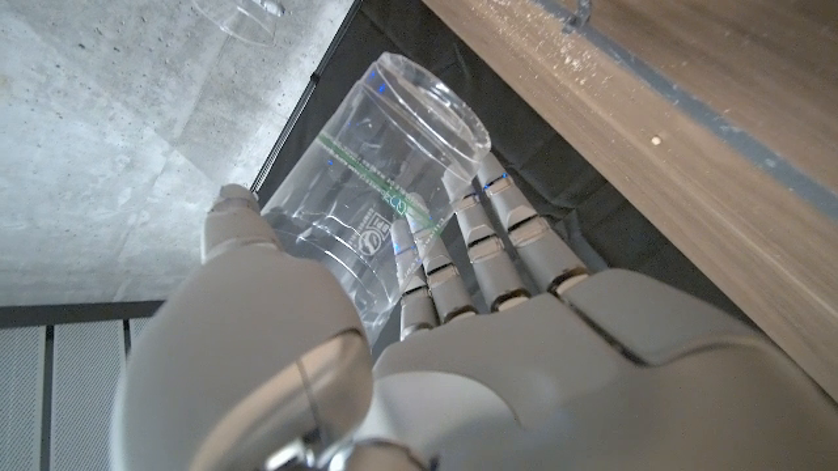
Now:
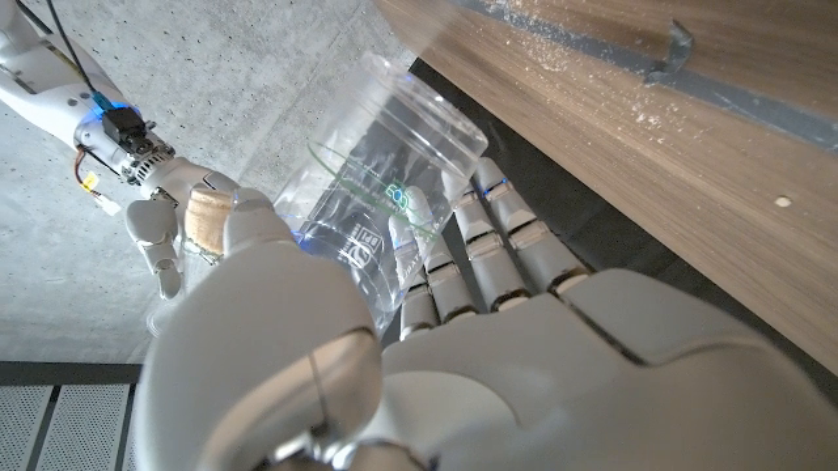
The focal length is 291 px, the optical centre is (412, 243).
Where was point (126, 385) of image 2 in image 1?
[119, 320]
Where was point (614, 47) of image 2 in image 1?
out of view
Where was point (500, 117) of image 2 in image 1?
[463, 38]
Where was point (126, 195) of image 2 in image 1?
[69, 132]
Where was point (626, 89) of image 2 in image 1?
[555, 33]
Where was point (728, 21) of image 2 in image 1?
out of view
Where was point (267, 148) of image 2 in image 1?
[220, 73]
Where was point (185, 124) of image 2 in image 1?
[119, 47]
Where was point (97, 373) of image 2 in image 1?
[86, 312]
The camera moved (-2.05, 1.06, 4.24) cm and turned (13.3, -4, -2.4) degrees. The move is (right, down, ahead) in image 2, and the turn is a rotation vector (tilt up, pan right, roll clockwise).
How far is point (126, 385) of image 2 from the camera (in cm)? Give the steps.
Match in image 1: (119, 320)
Lens distortion: small, but non-square pixels can throw off triangulation
Estimated depth ≈ 113.9 cm
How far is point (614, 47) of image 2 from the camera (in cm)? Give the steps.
Match in image 1: out of view, so can't triangulate
Estimated depth ≈ 20.0 cm
